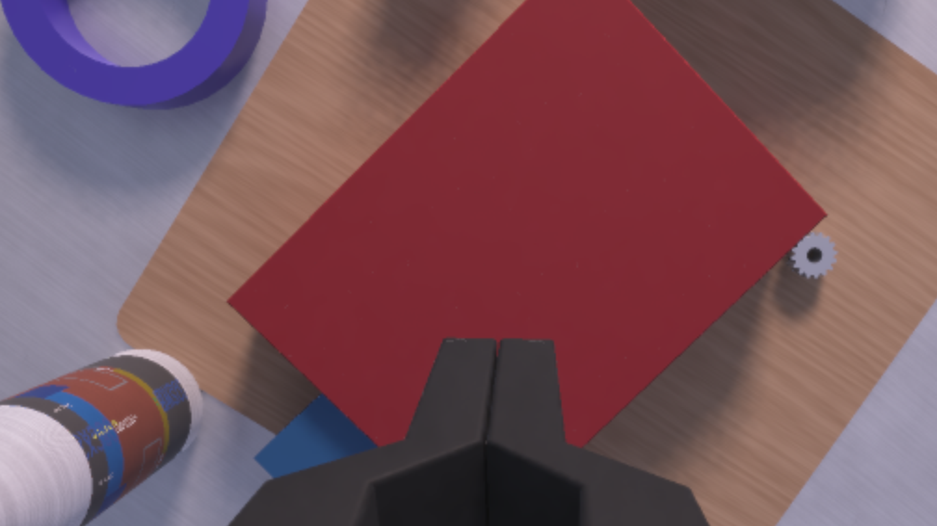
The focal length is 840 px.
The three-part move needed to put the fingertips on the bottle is 16.6 cm left, 11.4 cm down and 11.9 cm forward.
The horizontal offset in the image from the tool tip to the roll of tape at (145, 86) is 17.5 cm left.
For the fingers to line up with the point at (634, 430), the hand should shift 4.6 cm right.
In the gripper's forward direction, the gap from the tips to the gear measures 24.7 cm.
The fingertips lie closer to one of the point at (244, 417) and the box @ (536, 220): the box @ (536, 220).
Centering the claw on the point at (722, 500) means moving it 9.1 cm right and 21.7 cm down.
